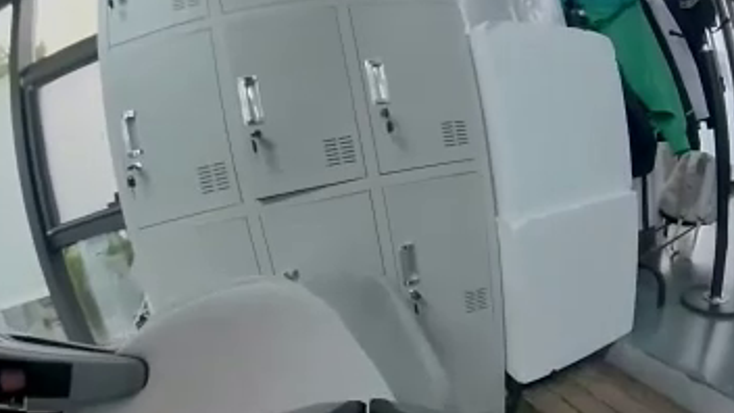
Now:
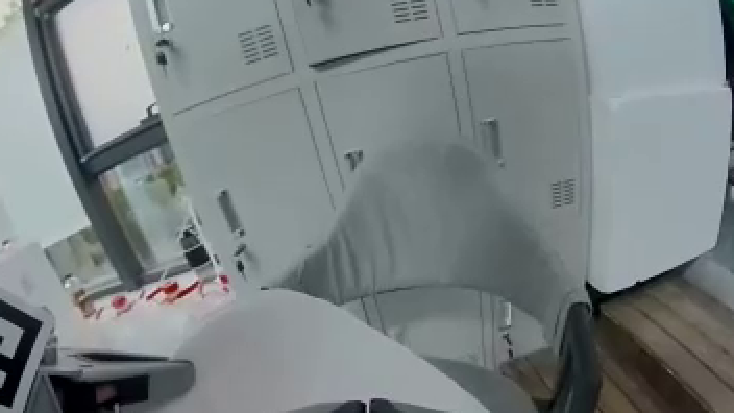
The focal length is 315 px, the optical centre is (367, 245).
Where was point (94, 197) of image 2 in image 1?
[56, 268]
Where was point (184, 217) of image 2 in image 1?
[140, 300]
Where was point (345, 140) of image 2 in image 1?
[283, 262]
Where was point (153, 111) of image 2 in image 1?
[118, 198]
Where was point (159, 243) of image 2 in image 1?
[112, 316]
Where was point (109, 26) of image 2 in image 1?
[85, 112]
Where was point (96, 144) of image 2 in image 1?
[63, 221]
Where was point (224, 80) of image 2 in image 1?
[183, 205]
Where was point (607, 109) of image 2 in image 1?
[511, 229]
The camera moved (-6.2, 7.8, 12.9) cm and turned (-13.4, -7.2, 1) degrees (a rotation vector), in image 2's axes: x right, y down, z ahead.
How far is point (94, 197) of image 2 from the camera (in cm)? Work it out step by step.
In image 1: (56, 268)
Lens distortion: too large to triangulate
Depth by eye ≈ 127.3 cm
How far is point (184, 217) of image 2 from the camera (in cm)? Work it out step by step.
In image 1: (140, 300)
Lens distortion: too large to triangulate
Depth by eye ≈ 144.3 cm
